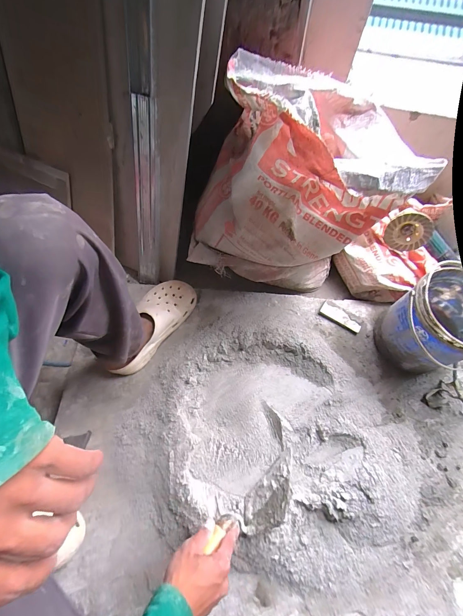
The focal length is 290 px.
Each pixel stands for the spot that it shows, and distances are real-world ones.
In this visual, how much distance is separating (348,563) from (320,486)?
0.137 metres

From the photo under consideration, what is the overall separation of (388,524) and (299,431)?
21.8cm

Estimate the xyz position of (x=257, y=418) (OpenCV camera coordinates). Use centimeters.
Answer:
(5.5, 23.1, 60.6)

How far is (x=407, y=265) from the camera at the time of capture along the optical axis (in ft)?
2.289

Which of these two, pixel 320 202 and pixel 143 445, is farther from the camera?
pixel 143 445

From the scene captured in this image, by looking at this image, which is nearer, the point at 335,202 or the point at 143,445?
the point at 335,202

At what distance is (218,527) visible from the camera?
452mm

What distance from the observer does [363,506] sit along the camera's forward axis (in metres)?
0.522

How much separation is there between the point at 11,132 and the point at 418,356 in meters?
0.981

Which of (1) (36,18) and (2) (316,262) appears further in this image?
(2) (316,262)

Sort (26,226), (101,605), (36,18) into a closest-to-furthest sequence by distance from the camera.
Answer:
(26,226), (36,18), (101,605)

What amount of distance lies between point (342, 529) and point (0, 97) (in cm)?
105.3

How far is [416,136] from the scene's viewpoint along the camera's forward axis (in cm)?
63.1

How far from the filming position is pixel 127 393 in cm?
63.8

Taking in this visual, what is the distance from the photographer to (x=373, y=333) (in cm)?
69.7

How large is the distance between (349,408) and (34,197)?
0.621 meters

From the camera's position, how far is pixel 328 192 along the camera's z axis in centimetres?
45.3

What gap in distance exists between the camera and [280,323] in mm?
690

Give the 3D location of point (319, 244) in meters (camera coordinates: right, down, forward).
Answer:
(0.156, -0.113, 0.513)

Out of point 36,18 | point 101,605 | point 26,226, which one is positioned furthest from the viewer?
point 101,605

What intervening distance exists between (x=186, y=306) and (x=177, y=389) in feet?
0.629

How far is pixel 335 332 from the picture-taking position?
701 mm

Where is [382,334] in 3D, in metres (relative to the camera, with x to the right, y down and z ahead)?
(0.342, 0.060, 0.654)
